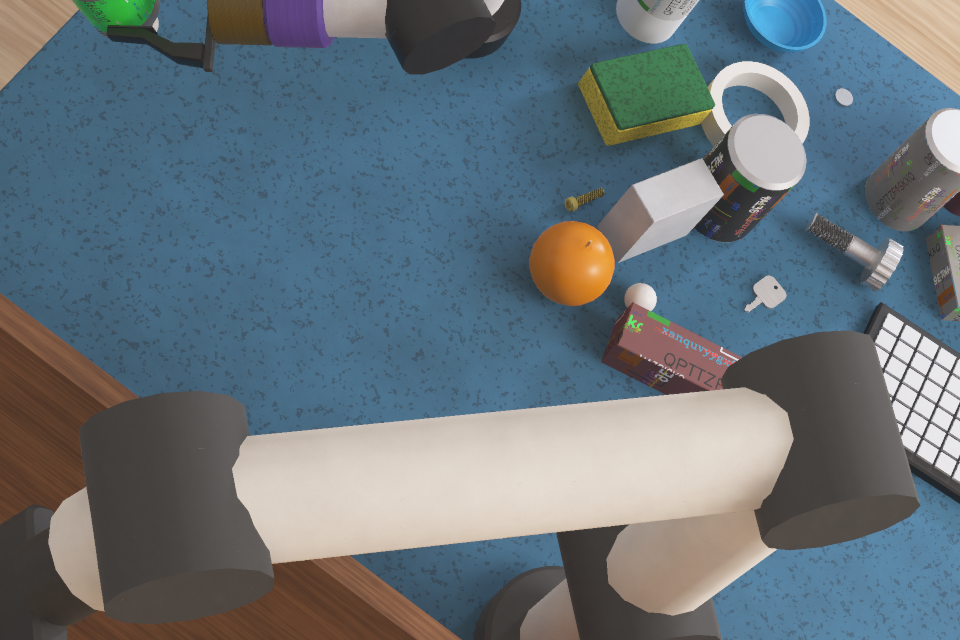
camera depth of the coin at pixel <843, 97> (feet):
7.2
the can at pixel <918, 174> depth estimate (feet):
6.8
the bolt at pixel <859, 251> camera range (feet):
6.8
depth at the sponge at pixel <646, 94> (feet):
6.8
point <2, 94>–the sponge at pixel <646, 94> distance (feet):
1.8
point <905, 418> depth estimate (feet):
6.7
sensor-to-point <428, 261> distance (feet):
6.4
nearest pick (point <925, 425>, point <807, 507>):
point <807, 507>
